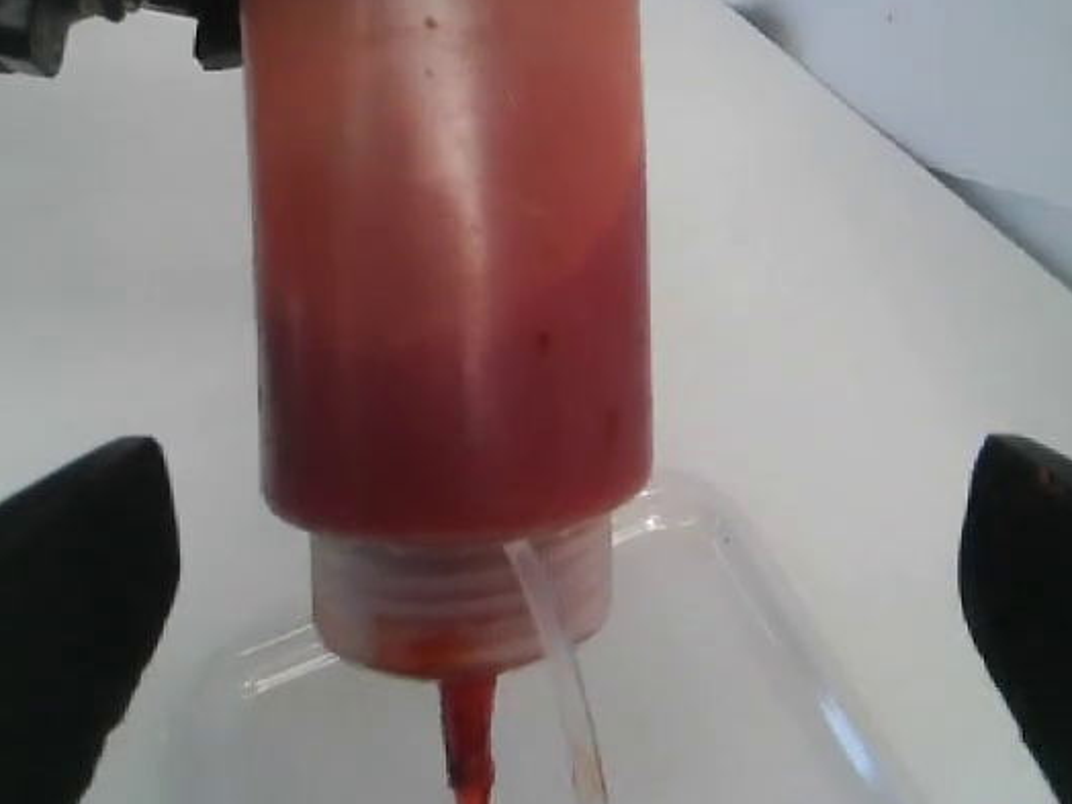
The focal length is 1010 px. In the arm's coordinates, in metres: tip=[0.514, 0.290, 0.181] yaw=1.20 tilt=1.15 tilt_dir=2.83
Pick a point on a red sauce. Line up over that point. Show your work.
Red sauce: at (453, 412)
Spot straight below the gripper: (564, 560)
Gap right in the picture ≈ -0.010 m
Gap up in the picture ≈ 0.006 m
Picture right, in the arm's axes = (cos(yaw), sin(yaw)) = (cos(1.20), sin(1.20)) = (0.362, 0.932)
Picture up, in the arm's axes = (-sin(yaw), cos(yaw)) = (-0.932, 0.362)
Move = gap right * picture right + gap up * picture up = -0.010 * (0.362, 0.932) + 0.006 * (-0.932, 0.362) = (-0.009, -0.007) m
New position = tip + move = (0.514, 0.290) + (-0.009, -0.007) = (0.505, 0.283) m
Distance to move = sqrt((-0.009)^2 + (-0.007)^2) = 0.011 m
Lined up to begin with (within 0.02 m)? 0.011 < 0.02, so yes
